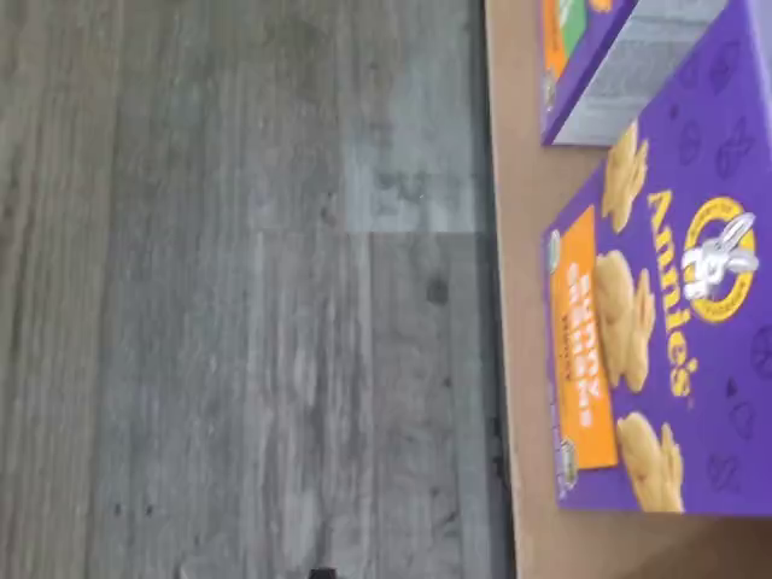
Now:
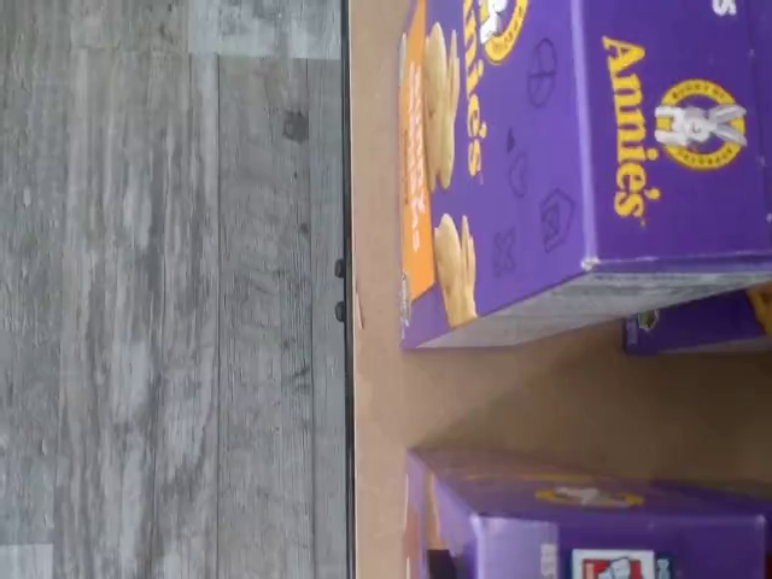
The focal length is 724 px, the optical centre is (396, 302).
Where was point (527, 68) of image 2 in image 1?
[751, 340]
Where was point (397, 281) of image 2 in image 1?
[553, 443]
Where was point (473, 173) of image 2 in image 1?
[678, 394]
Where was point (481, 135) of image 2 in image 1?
[690, 368]
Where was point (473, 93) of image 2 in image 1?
[676, 330]
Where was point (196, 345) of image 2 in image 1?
[356, 493]
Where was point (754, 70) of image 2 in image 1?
out of view
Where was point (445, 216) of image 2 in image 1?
[635, 414]
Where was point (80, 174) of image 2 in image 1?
[257, 340]
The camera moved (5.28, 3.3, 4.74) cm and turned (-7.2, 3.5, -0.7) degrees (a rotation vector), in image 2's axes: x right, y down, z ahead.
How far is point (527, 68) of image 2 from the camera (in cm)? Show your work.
Same point in image 1: (751, 340)
Lens distortion: small
With the camera's turn undone = (751, 340) rotated by (7.2, -3.5, 0.7) degrees = (698, 253)
Parallax in y = 253 - 68 = 185 px
Pixels from centre = 253 - 302 = -49 px
Depth = (focal length * move down - pixels from centre * move ahead) / parallax = (724 * 3.3 - (-49) * 4.74) / 185 = (2389.2 - (-232.26)) / 185 = 2621.46 / 185 = 14.2 cm
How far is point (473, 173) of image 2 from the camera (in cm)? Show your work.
Same point in image 1: (678, 394)
Lens distortion: small
With the camera's turn undone = (678, 394) rotated by (7.2, -3.5, 0.7) degrees = (626, 305)
Parallax in x = 626 - 473 = 153 px
Pixels from centre = 626 - 396 = 230 px
Depth = (focal length * move right - pixels from centre * move ahead) / parallax = (724 * 5.28 - 230 * 4.74) / 153 = (3822.72 - 1090.2) / 153 = 2732.52 / 153 = 17.9 cm
